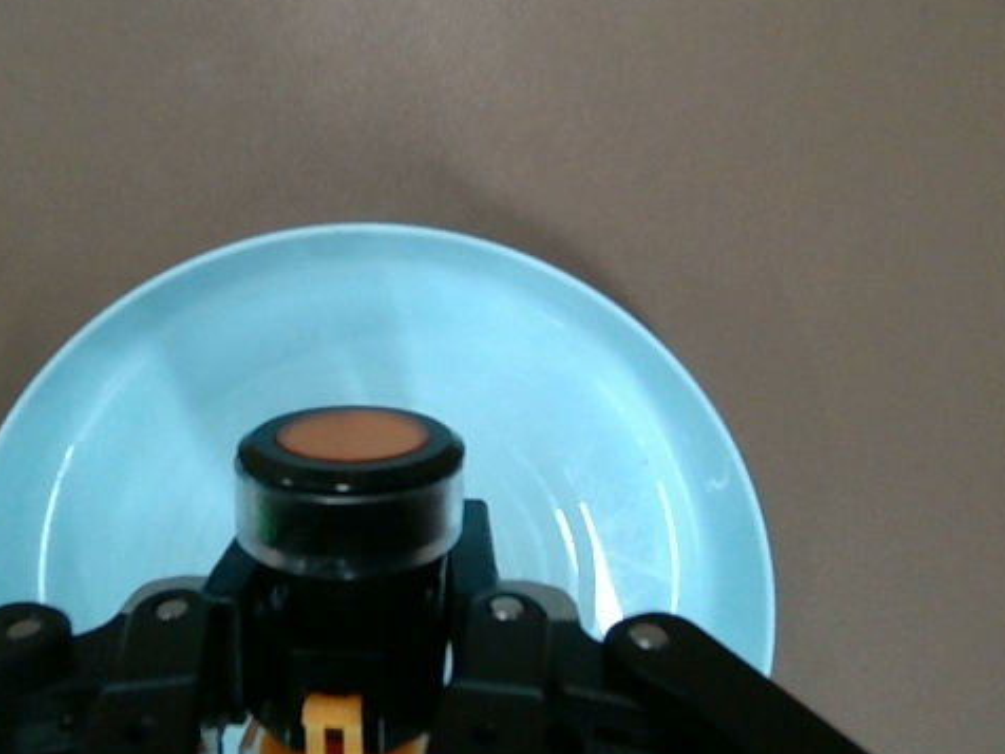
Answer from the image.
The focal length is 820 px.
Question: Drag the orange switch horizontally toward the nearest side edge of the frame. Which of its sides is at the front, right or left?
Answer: left

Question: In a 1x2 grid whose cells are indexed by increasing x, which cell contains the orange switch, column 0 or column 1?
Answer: column 0

